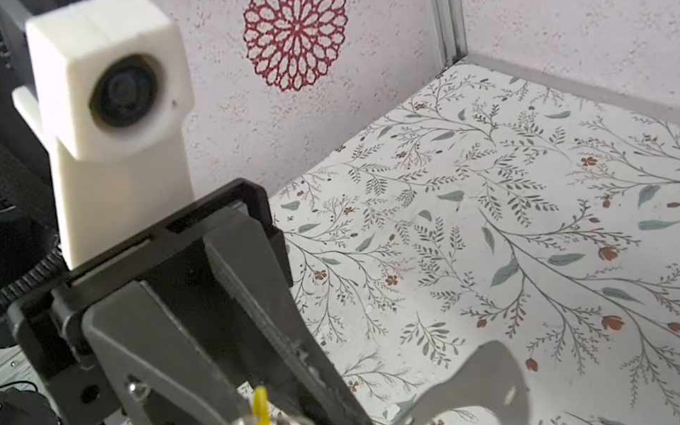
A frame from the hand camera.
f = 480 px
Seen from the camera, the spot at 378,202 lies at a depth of 64 centimeters.
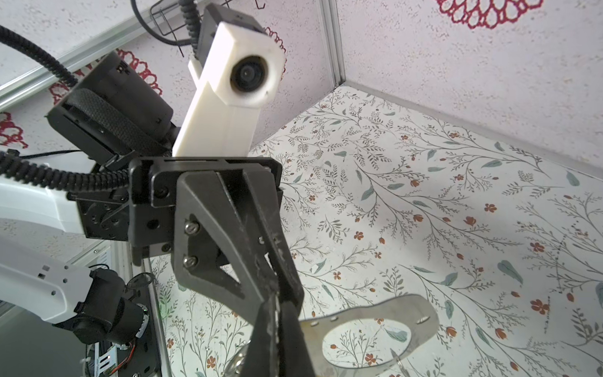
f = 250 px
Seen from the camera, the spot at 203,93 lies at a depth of 13 centimeters.
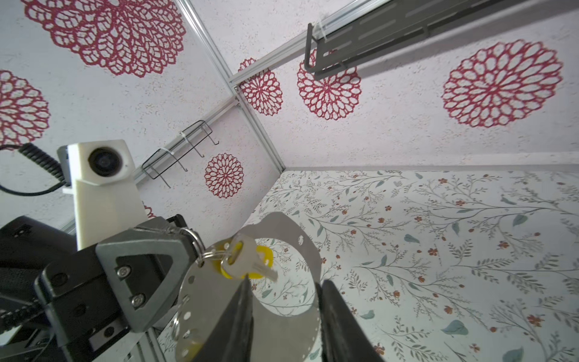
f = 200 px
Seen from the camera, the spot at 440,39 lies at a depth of 41 centimeters.
